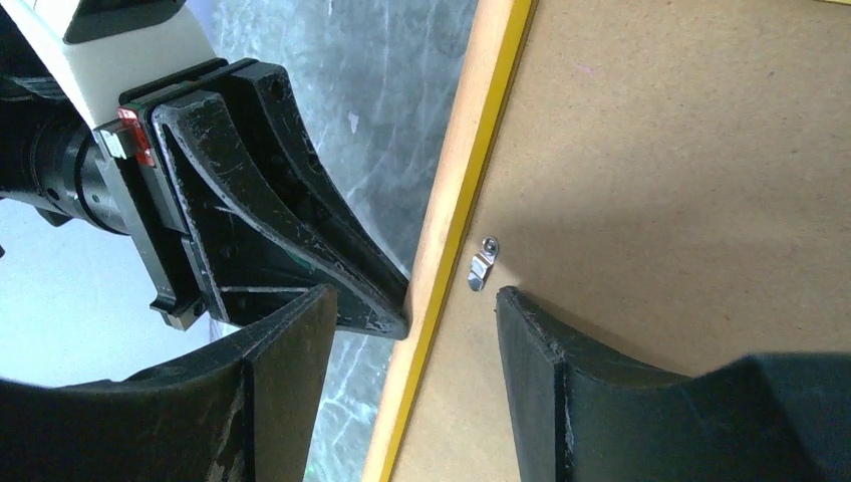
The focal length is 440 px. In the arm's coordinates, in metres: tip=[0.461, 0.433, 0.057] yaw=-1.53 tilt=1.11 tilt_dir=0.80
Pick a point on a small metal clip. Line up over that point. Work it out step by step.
Small metal clip: at (486, 256)
Where the gripper would land: (477, 281)
Offset right in the image ≈ 0.003 m
Offset up in the image ≈ 0.010 m
Image right, in the arm's axes = (cos(yaw), sin(yaw)) = (cos(-1.53), sin(-1.53)) = (0.041, -0.999)
Image up, in the arm's axes = (-sin(yaw), cos(yaw)) = (0.999, 0.041)
Move = offset right × image right + offset up × image up = 0.003 × (0.041, -0.999) + 0.010 × (0.999, 0.041) = (0.010, -0.003) m
New position = tip + move = (0.461, 0.433) + (0.010, -0.003) = (0.471, 0.430) m
Length of the move = √(0.010² + (-0.003)²) = 0.010 m
Already lined up (within 0.02 m)? 0.010 < 0.02, so yes
